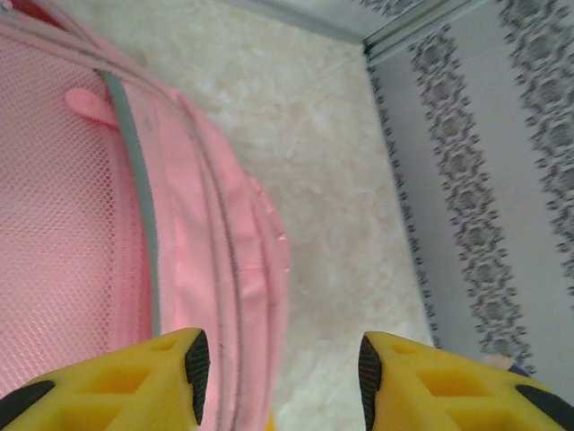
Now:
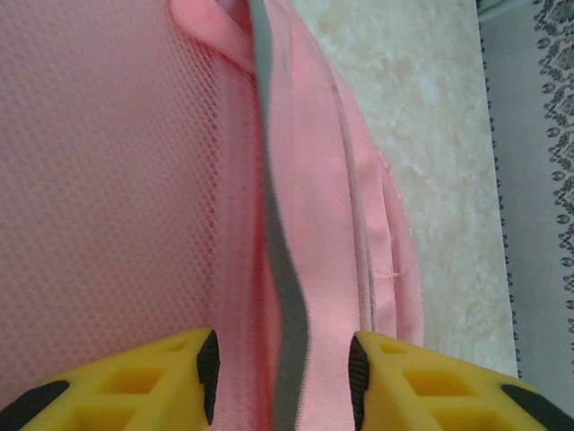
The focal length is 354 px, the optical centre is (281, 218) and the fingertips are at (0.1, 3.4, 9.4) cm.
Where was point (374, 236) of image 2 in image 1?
[243, 239]
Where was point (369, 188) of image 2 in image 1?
[238, 205]
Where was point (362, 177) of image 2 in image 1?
[233, 198]
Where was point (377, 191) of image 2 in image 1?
[245, 207]
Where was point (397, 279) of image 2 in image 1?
[265, 269]
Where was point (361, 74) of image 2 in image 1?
[257, 118]
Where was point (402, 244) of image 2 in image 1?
[268, 243]
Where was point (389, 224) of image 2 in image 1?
[258, 230]
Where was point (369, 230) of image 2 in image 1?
[238, 235]
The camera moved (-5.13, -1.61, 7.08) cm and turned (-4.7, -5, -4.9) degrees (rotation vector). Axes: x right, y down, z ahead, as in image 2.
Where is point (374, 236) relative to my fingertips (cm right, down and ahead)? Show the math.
Same point in image 1: (243, 239)
Lens distortion: small
Without the rotation = (243, 239) rotated by (4.7, 5, 4.9) degrees = (274, 208)
Parallax in x = 274 − 374 = -100 px
Pixels from centre = 274 − 281 = -7 px
Depth = (focal length × move right − pixels from centre × move ahead) / parallax = (354 × (-5.13) − (-7) × 7.08) / (-100) = (-1816.02 − (-49.56)) / (-100) = -1766.46 / (-100) = 17.7 cm
Right of the camera = (x − centre x) × depth / focal length = (374 − 281) × 17.7 / 354 = 4.6 cm
Down from the camera = (y − centre y) × depth / focal length = (236 − 218) × 17.7 / 354 = 0.9 cm
Offset = (right, down, depth) − fingertips = (4.6, 0.9, 17.7) − (0.1, 3.4, 9.4) = (4.5, -2.5, 8.3) cm
Between the fingers? no
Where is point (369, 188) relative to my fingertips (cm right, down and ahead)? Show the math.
Same point in image 1: (238, 205)
Lens distortion: small
Without the rotation = (238, 205) rotated by (4.7, 5, 4.9) degrees = (271, 174)
Parallax in x = 271 − 369 = -98 px
Pixels from centre = 271 − 281 = -10 px
Depth = (focal length × move right − pixels from centre × move ahead) / parallax = (354 × (-5.13) − (-10) × 7.08) / (-98) = (-1816.02 − (-70.8)) / (-98) = -1745.22 / (-98) = 17.8 cm
Right of the camera = (x − centre x) × depth / focal length = (369 − 281) × 17.8 / 354 = 4.4 cm
Down from the camera = (y − centre y) × depth / focal length = (188 − 218) × 17.8 / 354 = -1.5 cm
Offset = (right, down, depth) − fingertips = (4.4, -1.5, 17.8) − (0.1, 3.4, 9.4) = (4.3, -4.9, 8.4) cm
Between the fingers? no
